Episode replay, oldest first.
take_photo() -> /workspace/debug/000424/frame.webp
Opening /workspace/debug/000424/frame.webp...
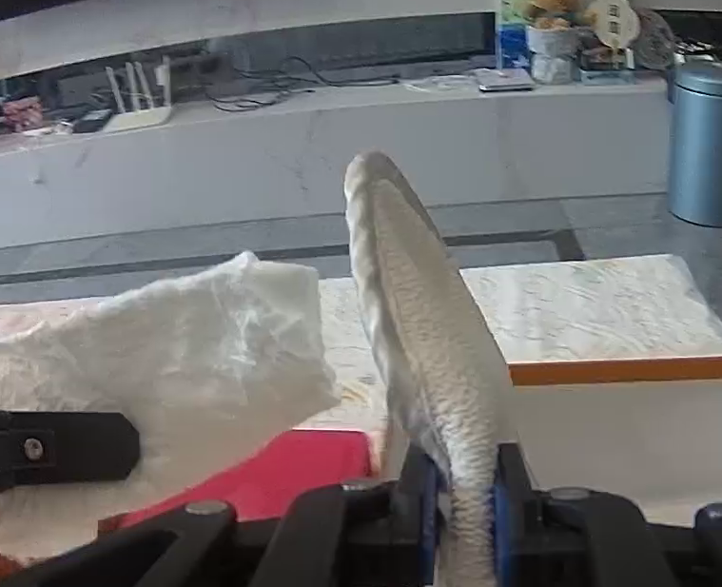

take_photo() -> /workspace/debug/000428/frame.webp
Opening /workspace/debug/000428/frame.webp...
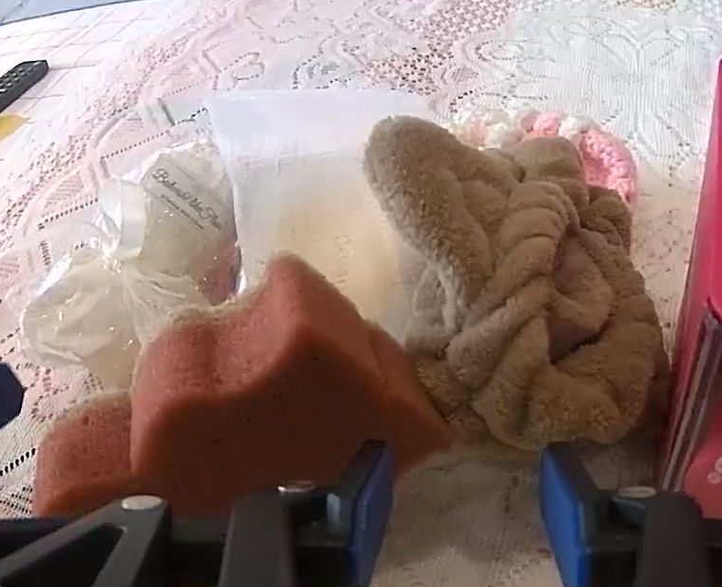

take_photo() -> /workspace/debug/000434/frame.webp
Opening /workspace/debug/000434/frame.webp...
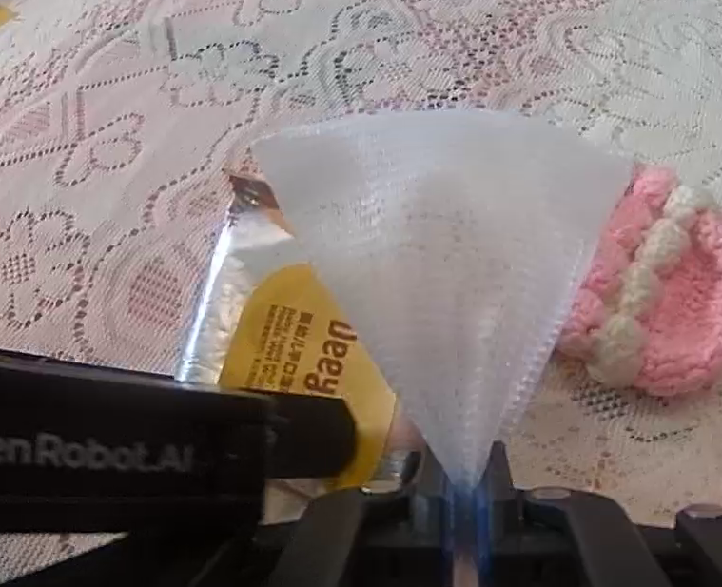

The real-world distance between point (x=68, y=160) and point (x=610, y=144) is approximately 0.8 feet.
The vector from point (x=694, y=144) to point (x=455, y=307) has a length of 0.7 feet.
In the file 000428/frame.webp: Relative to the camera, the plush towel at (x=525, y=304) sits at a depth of 0.6 feet.
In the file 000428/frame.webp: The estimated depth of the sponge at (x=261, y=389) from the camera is 0.5 feet.
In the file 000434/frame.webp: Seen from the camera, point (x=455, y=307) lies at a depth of 0.4 feet.
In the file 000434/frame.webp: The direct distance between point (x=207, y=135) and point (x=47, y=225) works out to 0.3 feet.
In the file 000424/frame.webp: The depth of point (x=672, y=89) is 5.4 feet.
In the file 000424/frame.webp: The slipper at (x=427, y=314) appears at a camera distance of 0.4 feet.
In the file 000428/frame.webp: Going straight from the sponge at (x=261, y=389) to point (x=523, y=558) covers 0.4 feet.
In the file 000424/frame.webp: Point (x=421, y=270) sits 0.5 feet from the camera.
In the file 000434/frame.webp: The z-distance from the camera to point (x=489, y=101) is 1.0 feet.
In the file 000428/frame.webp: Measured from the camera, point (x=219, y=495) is 0.5 feet away.
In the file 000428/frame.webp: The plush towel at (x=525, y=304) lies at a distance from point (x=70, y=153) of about 1.3 feet.
